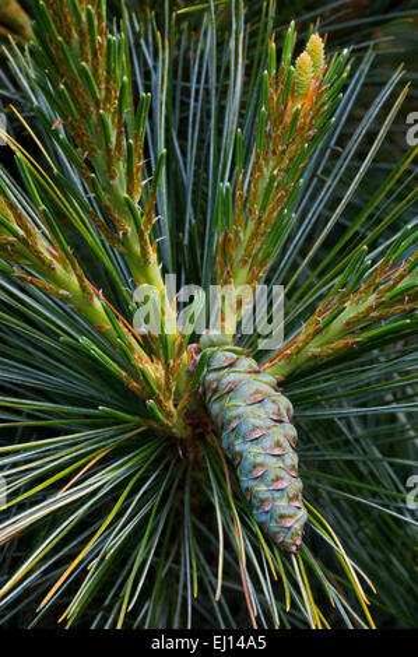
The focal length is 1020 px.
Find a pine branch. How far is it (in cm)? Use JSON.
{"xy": [278, 155], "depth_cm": 36.6}
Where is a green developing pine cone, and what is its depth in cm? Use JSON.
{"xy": [257, 442], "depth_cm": 35.3}
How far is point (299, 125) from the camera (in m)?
0.364
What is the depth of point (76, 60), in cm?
32.7
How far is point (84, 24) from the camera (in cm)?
32.0
